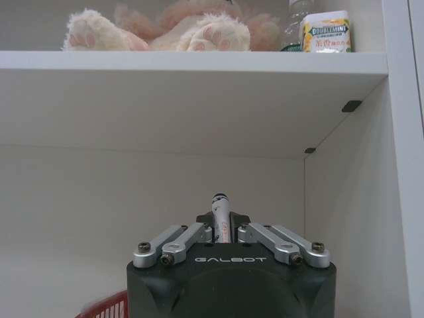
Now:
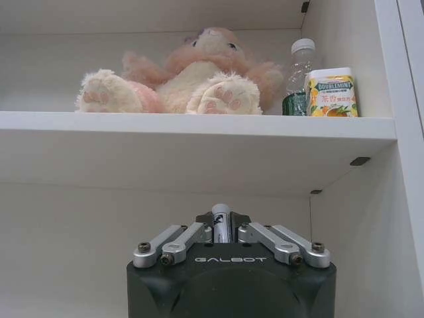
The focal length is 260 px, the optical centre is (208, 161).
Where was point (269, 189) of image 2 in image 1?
[262, 147]
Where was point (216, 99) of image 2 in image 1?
[205, 41]
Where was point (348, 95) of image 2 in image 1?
[342, 39]
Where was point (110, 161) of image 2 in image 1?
[101, 111]
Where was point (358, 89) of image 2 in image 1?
[353, 33]
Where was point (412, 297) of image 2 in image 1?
[391, 227]
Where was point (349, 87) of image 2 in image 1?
[344, 30]
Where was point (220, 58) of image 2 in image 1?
[214, 12]
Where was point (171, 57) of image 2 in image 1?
[165, 13]
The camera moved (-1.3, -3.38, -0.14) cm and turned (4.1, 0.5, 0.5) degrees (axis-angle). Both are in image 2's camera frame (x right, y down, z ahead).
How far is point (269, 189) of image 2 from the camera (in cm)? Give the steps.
Same point in image 1: (262, 147)
Lens distortion: small
Without the rotation = (262, 147) rotated by (-4.1, -0.5, -0.5) degrees = (260, 165)
Shift in y = 165 - 189 = -24 px
Pixels from centre = 165 - 161 = 4 px
Depth = (focal length * move down - pixels from centre * move ahead) / shift = (260 * (-3.38) - 4 * (-0.14)) / (-24) = (-878.8 - (-0.56)) / (-24) = -878.24 / (-24) = 36.6 cm
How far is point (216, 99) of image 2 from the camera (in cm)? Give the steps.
Same point in image 1: (205, 41)
Lens distortion: small
Without the rotation = (205, 41) rotated by (-4.1, -0.5, -0.5) degrees = (202, 63)
Shift in y = 63 - 99 = -36 px
Pixels from centre = 63 - 161 = -98 px
Depth = (focal length * move down - pixels from centre * move ahead) / shift = (260 * (-3.38) - (-98) * (-0.14)) / (-36) = (-878.8 - 13.72) / (-36) = -892.52 / (-36) = 24.8 cm
